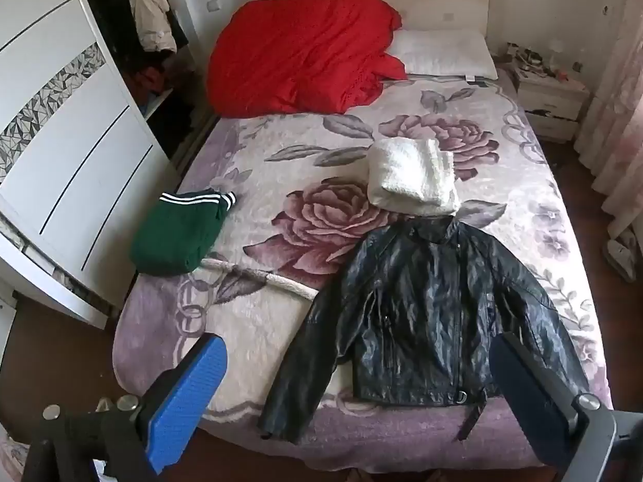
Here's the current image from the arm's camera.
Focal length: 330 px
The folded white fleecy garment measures 25 cm across.
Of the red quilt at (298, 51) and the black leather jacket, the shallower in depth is the black leather jacket.
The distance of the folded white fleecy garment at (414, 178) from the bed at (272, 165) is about 50 cm.
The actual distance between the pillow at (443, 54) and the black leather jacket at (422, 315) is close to 126 cm.
